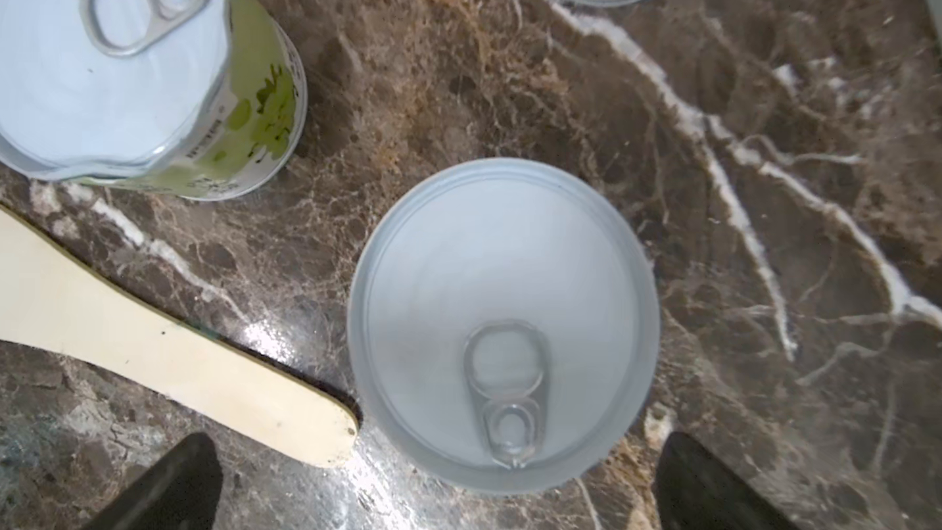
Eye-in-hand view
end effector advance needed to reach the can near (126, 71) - 0.05 metres
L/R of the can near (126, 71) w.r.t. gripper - left
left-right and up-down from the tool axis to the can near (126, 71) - 0.08 metres to the left, then 0.07 metres up
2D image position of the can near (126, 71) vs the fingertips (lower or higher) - higher
